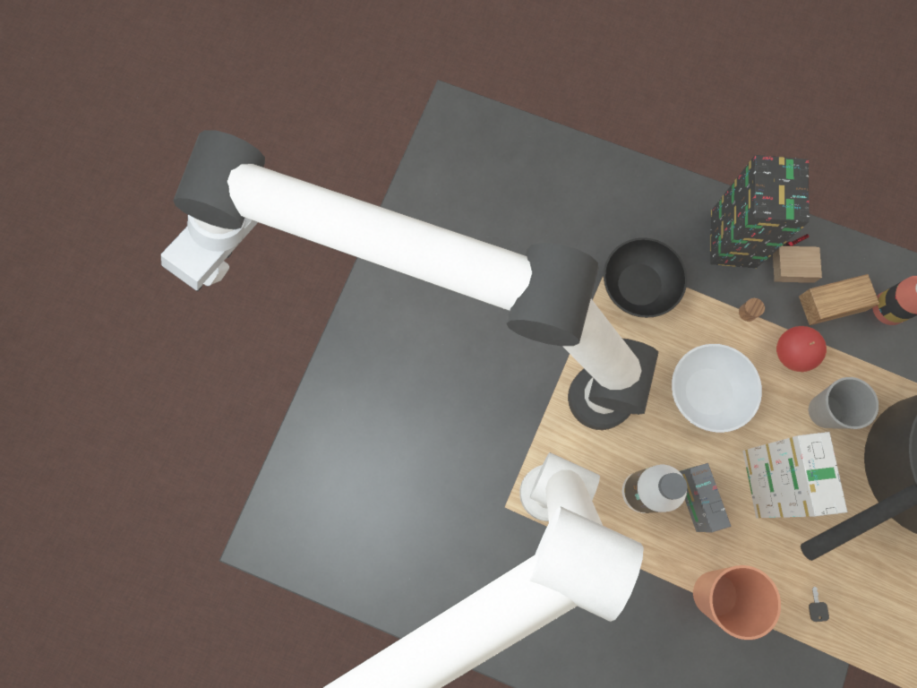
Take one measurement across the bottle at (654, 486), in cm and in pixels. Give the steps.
True size ≈ 5.4 cm
Opposite edges: (654, 466), (654, 511)
Apparent size = 511 - 466 = 45 px
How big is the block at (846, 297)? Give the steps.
True size ≈ 9.4 cm
Opposite edges: (804, 308), (874, 290)
Apparent size = sqrt((874 - 804)^2 + (308 - 290)^2) = 72 px
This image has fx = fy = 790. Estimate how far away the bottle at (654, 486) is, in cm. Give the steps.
Distance from the camera = focal length * true size / apparent size = 790 * 5.4 / 45 = 94.8 cm
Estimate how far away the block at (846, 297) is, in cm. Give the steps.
Distance from the camera = focal length * true size / apparent size = 790 * 9.4 / 72 = 103.1 cm
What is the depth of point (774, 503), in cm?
98.2
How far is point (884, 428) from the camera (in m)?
1.032
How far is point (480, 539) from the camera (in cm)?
104.5
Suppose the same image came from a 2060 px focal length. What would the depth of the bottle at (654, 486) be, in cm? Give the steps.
Distance from the camera = focal length * true size / apparent size = 2060 * 5.4 / 45 = 247.2 cm
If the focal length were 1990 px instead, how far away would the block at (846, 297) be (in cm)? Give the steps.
Distance from the camera = focal length * true size / apparent size = 1990 * 9.4 / 72 = 259.8 cm
